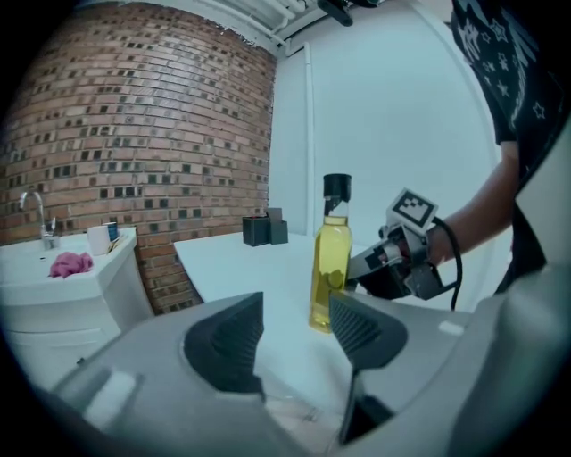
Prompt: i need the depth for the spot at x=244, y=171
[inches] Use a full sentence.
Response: In this image, the depth of the spot at x=244, y=171 is roughly 32.5 inches.

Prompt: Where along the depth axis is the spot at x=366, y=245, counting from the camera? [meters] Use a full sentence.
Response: Looking through the camera, the spot at x=366, y=245 is about 0.580 meters away.

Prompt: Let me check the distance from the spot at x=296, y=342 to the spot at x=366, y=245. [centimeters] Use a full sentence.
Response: The distance of the spot at x=296, y=342 from the spot at x=366, y=245 is about 55.9 centimeters.

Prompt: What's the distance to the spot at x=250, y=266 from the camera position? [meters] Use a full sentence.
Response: From where the picture was taken, the spot at x=250, y=266 is about 0.363 meters away.

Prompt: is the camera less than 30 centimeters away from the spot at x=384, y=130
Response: No

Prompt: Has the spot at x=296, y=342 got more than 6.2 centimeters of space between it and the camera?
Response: Yes

